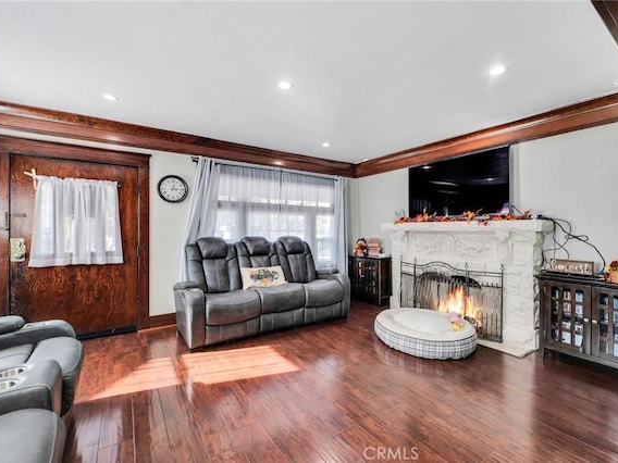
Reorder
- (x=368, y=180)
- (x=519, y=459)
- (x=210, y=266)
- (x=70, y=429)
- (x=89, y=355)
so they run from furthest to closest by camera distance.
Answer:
1. (x=368, y=180)
2. (x=210, y=266)
3. (x=89, y=355)
4. (x=70, y=429)
5. (x=519, y=459)

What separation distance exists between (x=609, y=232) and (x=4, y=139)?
6008mm

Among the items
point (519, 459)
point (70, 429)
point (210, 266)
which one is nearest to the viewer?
point (519, 459)

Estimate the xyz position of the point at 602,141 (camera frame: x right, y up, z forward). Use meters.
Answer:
(2.81, 0.86, 2.77)

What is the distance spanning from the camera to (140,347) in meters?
3.22

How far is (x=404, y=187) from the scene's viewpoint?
15.5ft

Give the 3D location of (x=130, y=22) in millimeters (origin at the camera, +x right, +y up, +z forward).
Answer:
(-1061, 1245, 1778)

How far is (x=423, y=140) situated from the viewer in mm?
4038

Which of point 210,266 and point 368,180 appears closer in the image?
point 210,266

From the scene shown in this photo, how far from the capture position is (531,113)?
3046mm

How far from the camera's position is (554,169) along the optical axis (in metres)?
3.09

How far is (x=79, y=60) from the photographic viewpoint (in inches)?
86.3

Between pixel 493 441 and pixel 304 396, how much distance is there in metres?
1.23

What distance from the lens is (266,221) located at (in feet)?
15.1

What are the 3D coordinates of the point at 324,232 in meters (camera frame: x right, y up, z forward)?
(0.29, -0.01, 5.26)

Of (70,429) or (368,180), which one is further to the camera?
(368,180)

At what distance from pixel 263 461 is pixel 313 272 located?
2.90m

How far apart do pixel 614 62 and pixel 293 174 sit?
148 inches

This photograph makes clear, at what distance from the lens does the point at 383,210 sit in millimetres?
5123

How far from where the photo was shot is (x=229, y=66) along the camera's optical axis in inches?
88.7

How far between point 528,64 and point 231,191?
3.57 metres

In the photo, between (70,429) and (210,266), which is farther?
(210,266)

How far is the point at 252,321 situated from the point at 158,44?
106 inches
